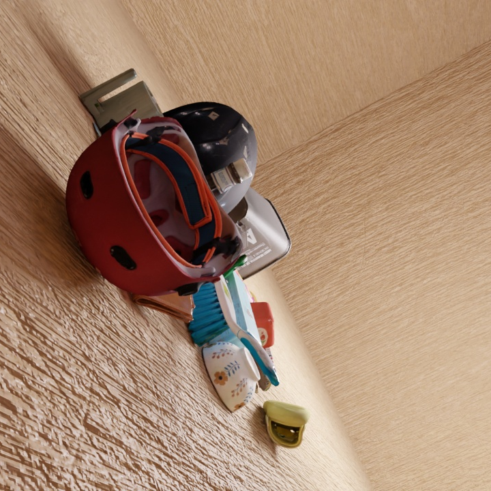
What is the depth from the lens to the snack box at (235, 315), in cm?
111.1
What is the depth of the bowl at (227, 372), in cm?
99.0
